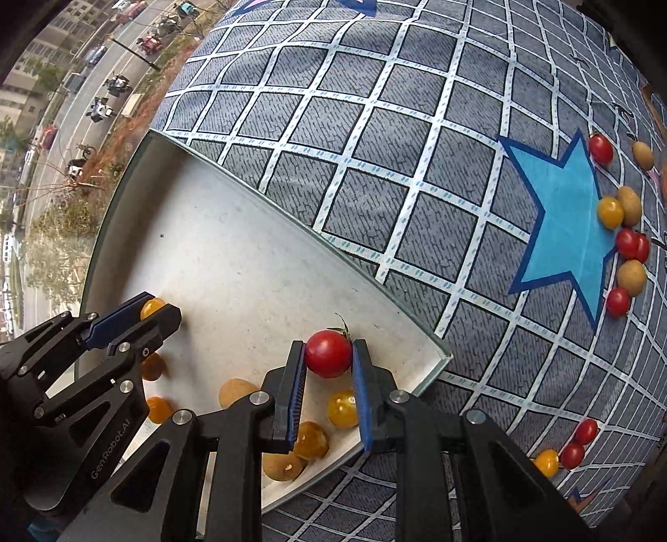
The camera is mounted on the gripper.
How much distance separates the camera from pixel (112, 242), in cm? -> 13.8
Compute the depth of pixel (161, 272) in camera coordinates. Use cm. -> 15.2
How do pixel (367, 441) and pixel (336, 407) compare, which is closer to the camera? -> pixel (367, 441)
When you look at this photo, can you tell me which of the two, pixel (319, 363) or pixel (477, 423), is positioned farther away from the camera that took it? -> pixel (319, 363)
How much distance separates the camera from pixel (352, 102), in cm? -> 12.2
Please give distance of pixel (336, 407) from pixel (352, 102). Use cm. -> 16.8
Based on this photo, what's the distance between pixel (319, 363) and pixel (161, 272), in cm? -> 12.7
